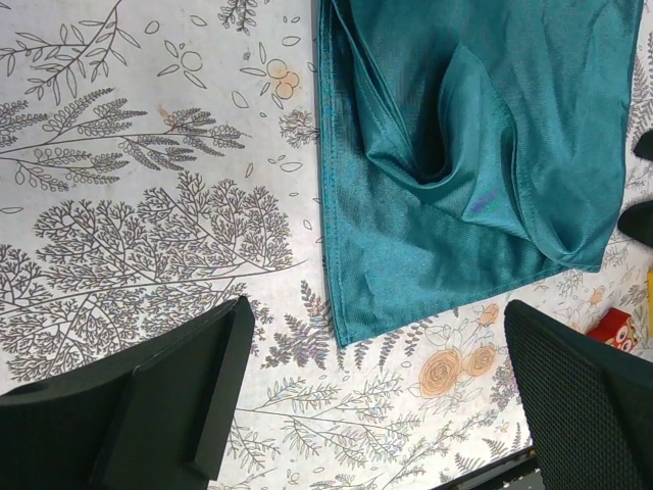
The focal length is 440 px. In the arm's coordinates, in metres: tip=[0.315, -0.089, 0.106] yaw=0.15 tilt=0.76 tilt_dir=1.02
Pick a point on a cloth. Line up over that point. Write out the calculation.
Cloth: at (473, 89)
Where the gripper would land: (280, 236)
Error right in the image ≈ 0.111 m
Error up in the image ≈ 0.074 m
Image right, in the arm's axes = (cos(yaw), sin(yaw)) = (cos(0.15), sin(0.15)) = (0.989, 0.149)
Image up, in the arm's axes = (-sin(yaw), cos(yaw)) = (-0.149, 0.989)
Move = error right × image right + error up × image up = 0.111 × (0.989, 0.149) + 0.074 × (-0.149, 0.989) = (0.099, 0.090) m
Goal = tip + move = (0.315, -0.089) + (0.099, 0.090) = (0.414, 0.001) m
Length of the move = √(0.099² + 0.090²) = 0.134 m
Lined up to begin with (within 0.02 m)? 0.134 ≥ 0.02, so no
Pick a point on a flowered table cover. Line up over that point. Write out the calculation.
Flowered table cover: at (135, 184)
Where the gripper would land: (280, 236)
Error right in the image ≈ -0.062 m
Error up in the image ≈ 0.033 m
Image right, in the arm's axes = (cos(yaw), sin(yaw)) = (cos(0.15), sin(0.15)) = (0.989, 0.149)
Image up, in the arm's axes = (-sin(yaw), cos(yaw)) = (-0.149, 0.989)
Move = error right × image right + error up × image up = -0.062 × (0.989, 0.149) + 0.033 × (-0.149, 0.989) = (-0.066, 0.023) m
Goal = tip + move = (0.315, -0.089) + (-0.066, 0.023) = (0.249, -0.066) m
Length of the move = √((-0.066)² + 0.023²) = 0.070 m
Lined up to begin with (within 0.02 m)? 0.070 ≥ 0.02, so no
